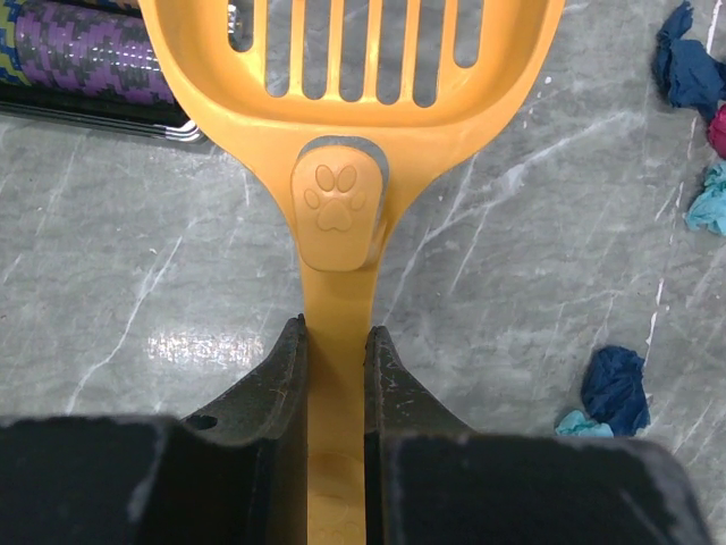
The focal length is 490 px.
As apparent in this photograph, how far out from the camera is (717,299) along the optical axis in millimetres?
322

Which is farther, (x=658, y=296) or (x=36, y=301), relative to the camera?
(x=658, y=296)

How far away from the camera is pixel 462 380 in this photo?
0.31 metres

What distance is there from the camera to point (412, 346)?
11.92 inches

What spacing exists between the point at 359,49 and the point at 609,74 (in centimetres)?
15.3

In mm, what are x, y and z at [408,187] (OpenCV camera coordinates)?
(11, -21, 123)

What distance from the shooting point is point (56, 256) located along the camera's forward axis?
0.894 ft

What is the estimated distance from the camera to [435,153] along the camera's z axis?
12.1 cm

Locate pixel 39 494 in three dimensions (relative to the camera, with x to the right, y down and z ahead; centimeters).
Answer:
(-2.2, 1.5, 3.2)

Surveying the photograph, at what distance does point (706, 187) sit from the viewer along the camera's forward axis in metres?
0.30

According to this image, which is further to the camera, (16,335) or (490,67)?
(16,335)

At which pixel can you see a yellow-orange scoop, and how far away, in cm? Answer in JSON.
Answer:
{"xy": [339, 204], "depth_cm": 10.8}

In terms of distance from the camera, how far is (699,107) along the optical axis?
0.978 ft

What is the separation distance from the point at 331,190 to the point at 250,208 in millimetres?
184

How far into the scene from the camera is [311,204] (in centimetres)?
10.8

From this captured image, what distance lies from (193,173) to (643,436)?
337 mm

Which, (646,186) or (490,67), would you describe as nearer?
(490,67)

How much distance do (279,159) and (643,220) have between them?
27.4cm
